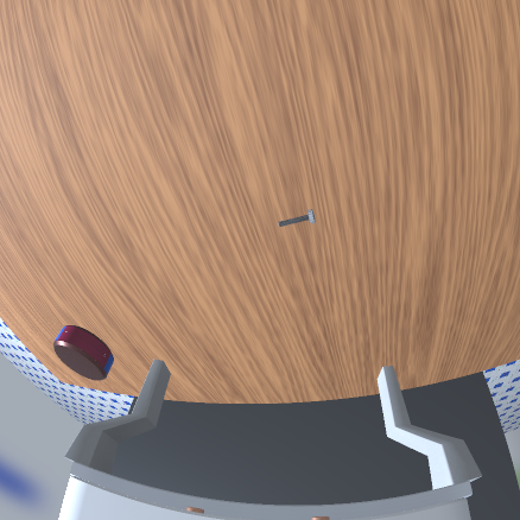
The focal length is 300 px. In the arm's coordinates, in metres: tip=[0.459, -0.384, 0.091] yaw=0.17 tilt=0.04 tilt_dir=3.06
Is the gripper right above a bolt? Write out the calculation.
Bolt: at (299, 219)
Going straight down, the gripper lands at: (287, 227)
Offset right in the picture ≈ 0.009 m
Offset up in the picture ≈ 0.011 m
Picture right, in the arm's axes = (cos(yaw), sin(yaw)) = (cos(0.17), sin(0.17)) = (0.986, 0.169)
Picture up, in the arm's axes = (-sin(yaw), cos(yaw)) = (-0.169, 0.986)
Move = offset right · picture right + offset up · picture up = 0.009 · (0.986, 0.169) + 0.011 · (-0.169, 0.986) = (0.007, 0.012) m
New position = tip + move = (0.459, -0.384) + (0.007, 0.012) = (0.466, -0.372) m
Length of the move = √(0.007² + 0.012²) = 0.014 m
Lined up (within 0.02 m)? 0.014 < 0.02, so yes
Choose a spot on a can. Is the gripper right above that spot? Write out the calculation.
Can: at (83, 353)
Going straight down, the gripper lands at: (287, 227)
Offset right in the picture ≈ -0.246 m
Offset up in the picture ≈ -0.164 m
Picture right, in the arm's axes = (cos(yaw), sin(yaw)) = (cos(0.17), sin(0.17)) = (0.986, 0.169)
Picture up, in the arm's axes = (-sin(yaw), cos(yaw)) = (-0.169, 0.986)
Move = offset right · picture right + offset up · picture up = -0.246 · (0.986, 0.169) + (-0.164) · (-0.169, 0.986) = (-0.215, -0.203) m
New position = tip + move = (0.459, -0.384) + (-0.215, -0.203) = (0.244, -0.587) m
Length of the move = √((-0.215)² + (-0.203)²) = 0.296 m
Lined up (within 0.02 m)? 0.296 ≥ 0.02, so no
